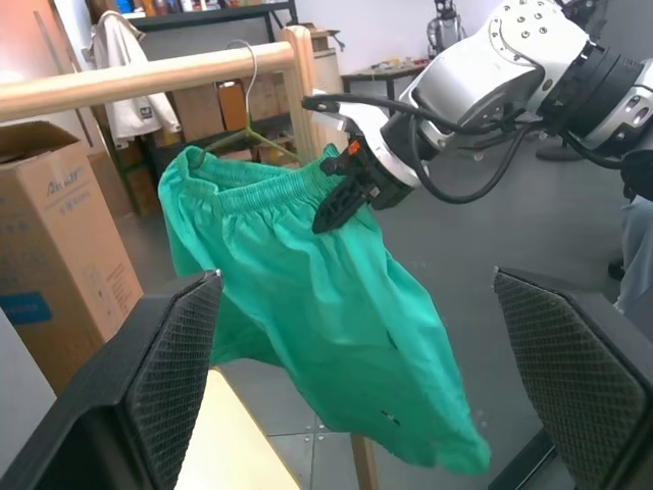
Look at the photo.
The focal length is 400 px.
Tell me if the cardboard box at (50, 234) is nearer to the camera than 80 centimetres. True or false?
false
Determine whether the teal-green shorts at (306, 296) or the spot at (532, 14) is closer to the camera.
the spot at (532, 14)
Give an estimate of the distance between the spot at (521, 335) and the wooden rail at (133, 82). I need it in centimetres. Roughly is fine. Write numbers in words.
forty-five centimetres
